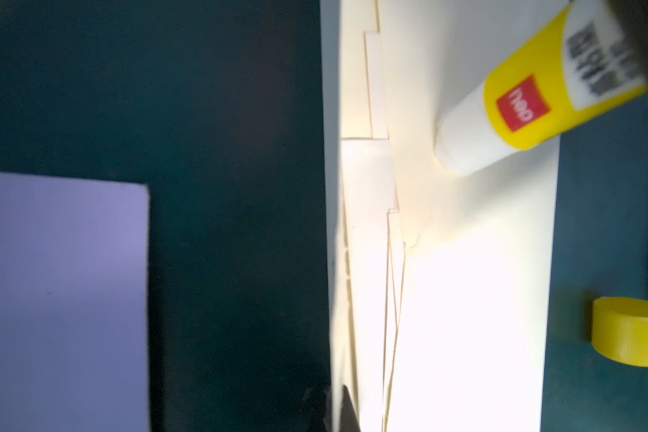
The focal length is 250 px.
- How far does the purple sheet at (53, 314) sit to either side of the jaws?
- left by 78 millimeters
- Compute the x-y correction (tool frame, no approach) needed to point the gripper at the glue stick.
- right by 52 millimeters; up by 89 millimeters
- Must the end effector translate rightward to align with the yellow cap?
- yes
